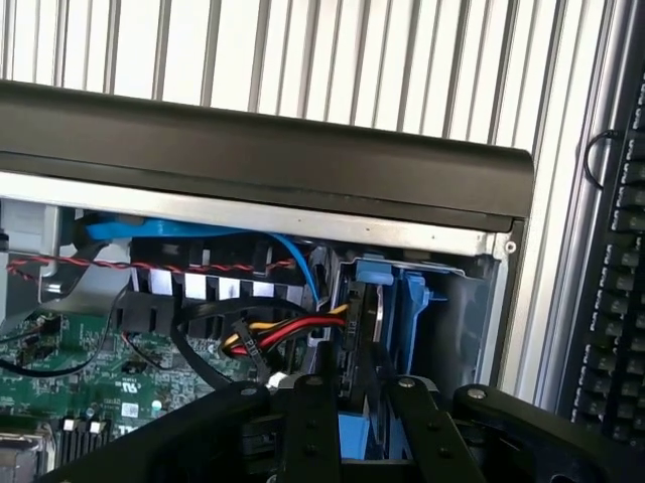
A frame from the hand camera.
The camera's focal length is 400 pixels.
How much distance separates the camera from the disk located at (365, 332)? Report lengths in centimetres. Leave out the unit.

18.7

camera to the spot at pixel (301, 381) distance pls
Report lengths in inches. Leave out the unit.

4.3

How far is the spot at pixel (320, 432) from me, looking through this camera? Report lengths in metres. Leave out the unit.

0.083

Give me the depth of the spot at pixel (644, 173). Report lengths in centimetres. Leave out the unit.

29.9

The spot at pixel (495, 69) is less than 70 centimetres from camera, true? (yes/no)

Yes

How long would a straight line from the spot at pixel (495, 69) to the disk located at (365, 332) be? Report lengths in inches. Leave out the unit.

10.5

